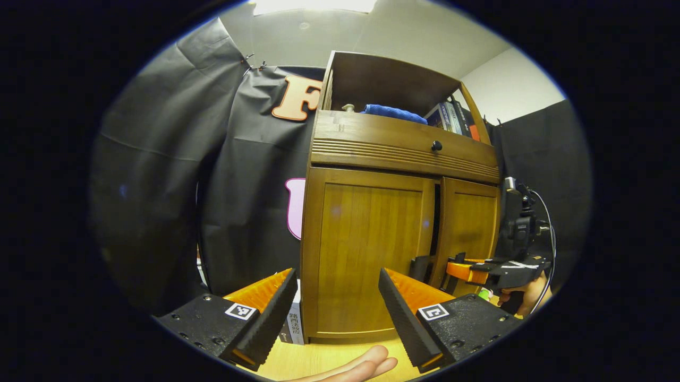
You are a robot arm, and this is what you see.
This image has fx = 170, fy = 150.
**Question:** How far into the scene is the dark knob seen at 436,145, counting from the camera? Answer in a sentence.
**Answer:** That's 31.4 centimeters.

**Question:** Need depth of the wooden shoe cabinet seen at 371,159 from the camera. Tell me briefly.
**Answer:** Roughly 32.0 centimeters from the viewpoint.

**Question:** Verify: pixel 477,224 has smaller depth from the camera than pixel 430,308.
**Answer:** no

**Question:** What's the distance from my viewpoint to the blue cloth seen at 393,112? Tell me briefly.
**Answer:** Estimated at 36.1 centimeters.

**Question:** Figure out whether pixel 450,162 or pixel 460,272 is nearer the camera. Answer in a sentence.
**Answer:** The closer one is pixel 460,272.

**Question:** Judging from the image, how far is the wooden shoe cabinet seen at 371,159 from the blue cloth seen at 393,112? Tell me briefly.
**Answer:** Just about 17.4 centimeters.

